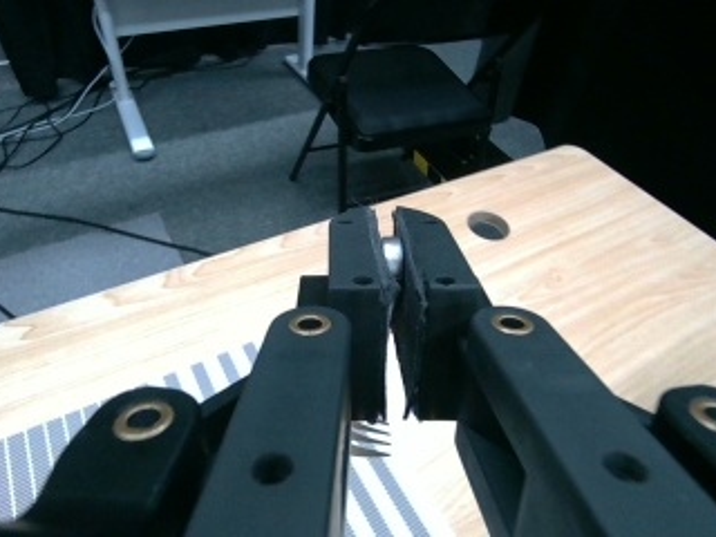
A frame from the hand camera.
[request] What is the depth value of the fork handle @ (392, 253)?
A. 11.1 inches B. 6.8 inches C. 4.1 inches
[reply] C
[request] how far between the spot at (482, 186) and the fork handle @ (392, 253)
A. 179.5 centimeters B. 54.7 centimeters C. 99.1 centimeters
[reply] B
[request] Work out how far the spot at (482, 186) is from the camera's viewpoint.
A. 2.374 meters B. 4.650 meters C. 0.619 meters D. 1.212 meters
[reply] C
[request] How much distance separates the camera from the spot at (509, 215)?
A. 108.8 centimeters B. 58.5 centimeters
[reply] B
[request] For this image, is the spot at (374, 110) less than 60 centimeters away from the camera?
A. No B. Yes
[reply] A
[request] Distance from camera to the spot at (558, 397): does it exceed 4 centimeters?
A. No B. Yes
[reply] B
